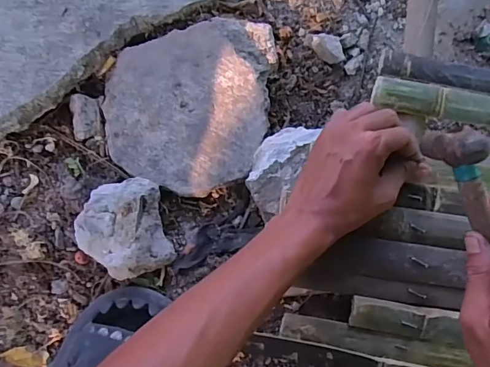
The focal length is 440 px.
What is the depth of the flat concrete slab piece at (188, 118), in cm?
50.4
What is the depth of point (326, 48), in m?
0.52
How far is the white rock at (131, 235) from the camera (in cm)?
46.6
